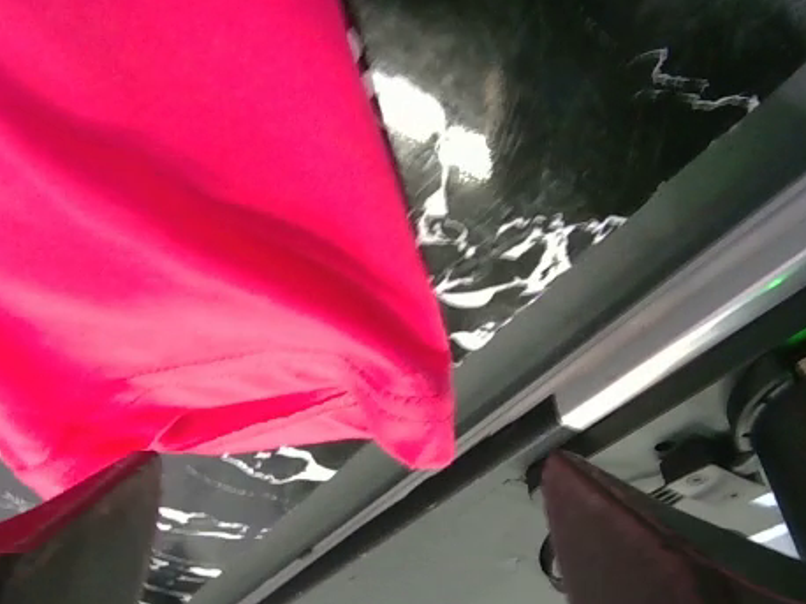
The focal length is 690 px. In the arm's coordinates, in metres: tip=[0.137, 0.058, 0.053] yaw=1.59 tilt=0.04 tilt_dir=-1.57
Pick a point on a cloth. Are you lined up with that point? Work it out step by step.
Cloth: at (99, 228)
Where the gripper would land: (357, 357)
Offset right in the image ≈ -0.058 m
Offset up in the image ≈ 0.032 m
Image right, in the arm's axes = (cos(yaw), sin(yaw)) = (cos(1.59), sin(1.59)) = (-0.019, 1.000)
Image up, in the arm's axes = (-sin(yaw), cos(yaw)) = (-1.000, -0.019)
Move = offset right * image right + offset up * image up = -0.058 * (-0.019, 1.000) + 0.032 * (-1.000, -0.019) = (-0.031, -0.059) m
New position = tip + move = (0.137, 0.058) + (-0.031, -0.059) = (0.106, -0.001) m
Distance to move = sqrt((-0.031)^2 + (-0.059)^2) = 0.067 m
Lined up (within 0.02 m)? 0.067 >= 0.02, so no
